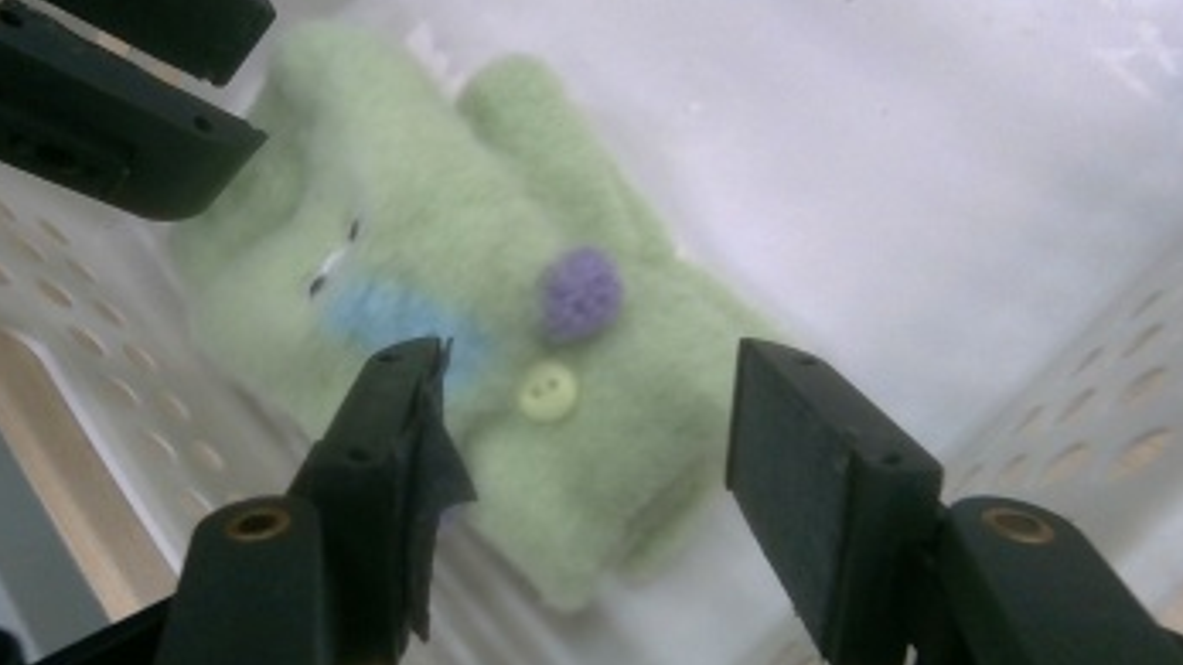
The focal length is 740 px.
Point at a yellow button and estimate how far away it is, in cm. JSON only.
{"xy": [547, 390], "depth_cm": 13.3}
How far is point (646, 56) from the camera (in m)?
0.189
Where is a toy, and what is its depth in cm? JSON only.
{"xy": [482, 312], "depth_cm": 12.3}
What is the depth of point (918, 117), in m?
0.171
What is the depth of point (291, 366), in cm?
13.0
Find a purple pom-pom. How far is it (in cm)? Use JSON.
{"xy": [581, 291], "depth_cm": 12.6}
